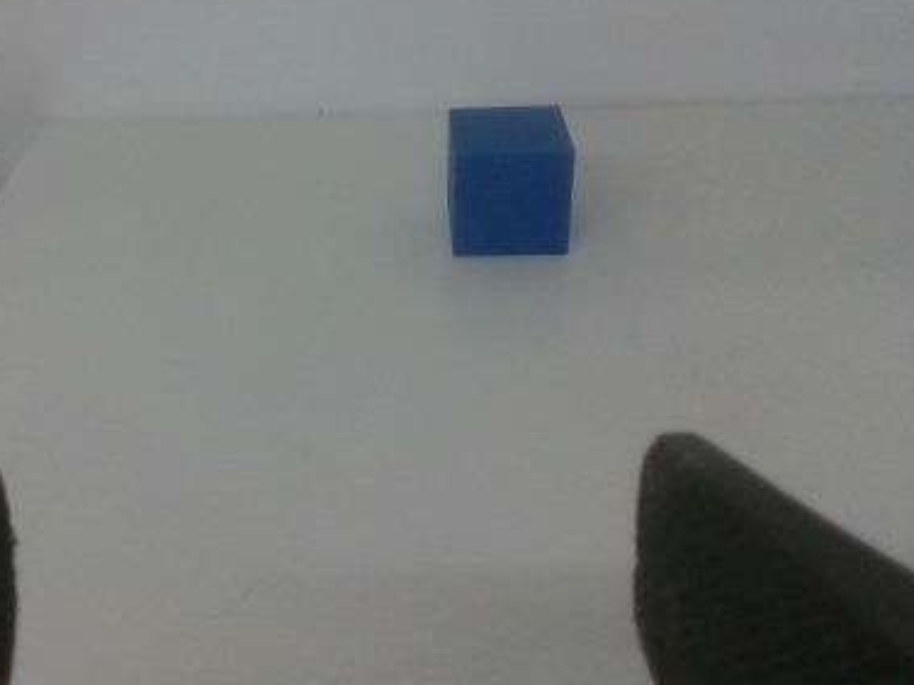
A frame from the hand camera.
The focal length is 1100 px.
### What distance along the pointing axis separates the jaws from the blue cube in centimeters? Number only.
34.1

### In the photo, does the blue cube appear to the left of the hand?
no

